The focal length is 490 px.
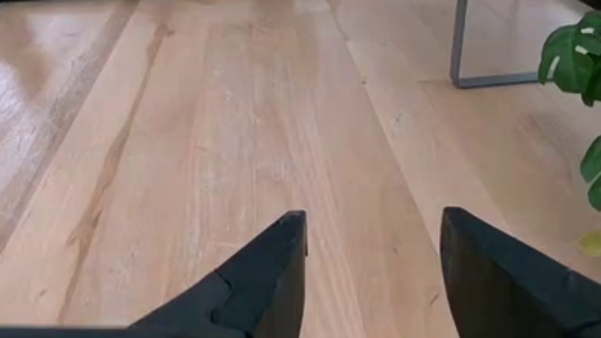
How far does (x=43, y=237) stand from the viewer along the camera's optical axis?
284 mm

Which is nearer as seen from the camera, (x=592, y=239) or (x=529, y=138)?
(x=592, y=239)

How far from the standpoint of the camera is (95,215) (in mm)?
299

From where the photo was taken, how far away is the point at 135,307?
9.60 inches

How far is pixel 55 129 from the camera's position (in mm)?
377

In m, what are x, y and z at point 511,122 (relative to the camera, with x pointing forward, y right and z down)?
(0.360, 0.159, -0.035)

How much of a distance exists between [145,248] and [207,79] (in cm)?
20.4

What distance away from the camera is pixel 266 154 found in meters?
0.340

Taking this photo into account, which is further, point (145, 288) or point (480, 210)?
point (480, 210)

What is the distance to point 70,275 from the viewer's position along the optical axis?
261 millimetres

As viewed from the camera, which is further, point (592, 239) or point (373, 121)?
point (373, 121)

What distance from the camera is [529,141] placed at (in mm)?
340

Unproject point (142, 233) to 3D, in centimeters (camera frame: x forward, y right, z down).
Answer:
(28.4, -9.0, 3.6)

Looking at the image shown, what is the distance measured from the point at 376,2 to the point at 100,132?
1.215ft

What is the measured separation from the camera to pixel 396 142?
1.133 feet

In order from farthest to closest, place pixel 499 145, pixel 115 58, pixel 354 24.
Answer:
1. pixel 354 24
2. pixel 115 58
3. pixel 499 145

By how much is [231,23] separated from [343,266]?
0.374m

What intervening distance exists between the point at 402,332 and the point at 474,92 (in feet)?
0.793

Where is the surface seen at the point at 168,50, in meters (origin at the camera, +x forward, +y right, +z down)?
(0.490, -0.132, -0.119)

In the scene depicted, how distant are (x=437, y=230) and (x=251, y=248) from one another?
210 mm

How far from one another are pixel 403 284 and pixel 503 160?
131 millimetres

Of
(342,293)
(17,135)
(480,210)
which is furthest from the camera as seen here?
(17,135)

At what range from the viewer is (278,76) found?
0.435 meters
